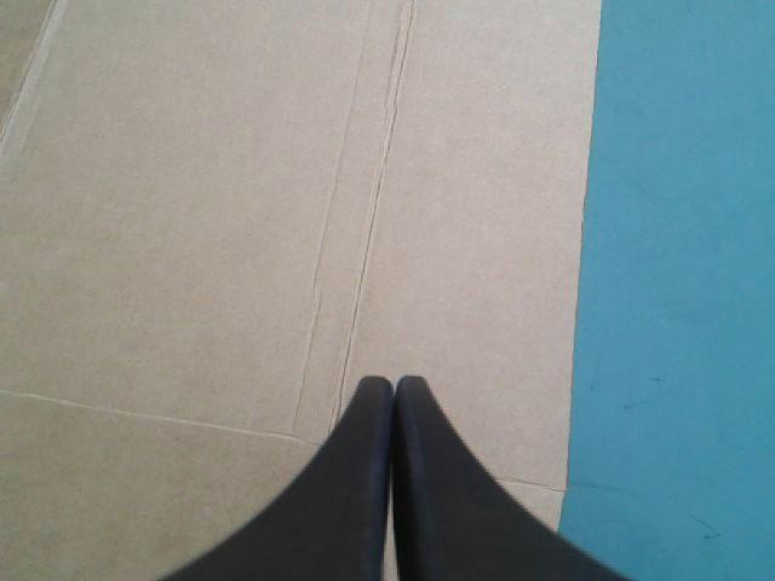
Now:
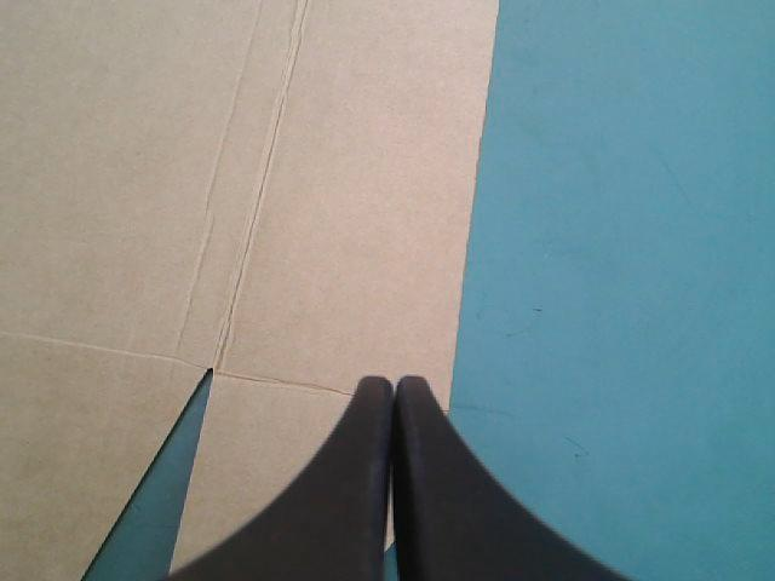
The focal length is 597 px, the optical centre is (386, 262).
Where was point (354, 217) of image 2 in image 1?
[457, 287]
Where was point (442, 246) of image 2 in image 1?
[549, 314]
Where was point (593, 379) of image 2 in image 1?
[722, 454]
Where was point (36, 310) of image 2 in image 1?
[165, 391]
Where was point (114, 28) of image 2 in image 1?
[222, 114]
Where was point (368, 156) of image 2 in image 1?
[468, 223]
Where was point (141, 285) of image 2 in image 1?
[257, 363]
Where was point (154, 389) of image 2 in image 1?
[273, 467]
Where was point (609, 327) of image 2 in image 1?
[736, 396]
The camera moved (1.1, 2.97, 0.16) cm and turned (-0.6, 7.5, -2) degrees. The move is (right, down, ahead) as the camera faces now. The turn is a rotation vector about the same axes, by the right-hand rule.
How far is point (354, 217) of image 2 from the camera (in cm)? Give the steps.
Same point in image 1: (457, 287)
Lens distortion: small
Corrected for the turn = (457, 287) rotated by (0.6, -7.5, 2) degrees = (378, 282)
Shift in y = 282 − 217 = 65 px
Pixels from centre = 282 − 262 = 20 px
Depth = (focal length × move down − pixels from centre × move ahead) / shift = (597 × 2.97 − 20 × 0.16) / 65 = (1773.09 − 3.2) / 65 = 1769.89 / 65 = 27.2 cm
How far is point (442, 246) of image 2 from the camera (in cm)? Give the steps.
Same point in image 1: (549, 314)
Lens distortion: small
Corrected for the turn = (549, 314) rotated by (0.6, -7.5, 2) degrees = (466, 311)
Shift in y = 311 − 246 = 65 px
Pixels from centre = 311 − 262 = 49 px
Depth = (focal length × move down − pixels from centre × move ahead) / shift = (597 × 2.97 − 49 × 0.16) / 65 = (1773.09 − 7.84) / 65 = 1765.25 / 65 = 27.2 cm
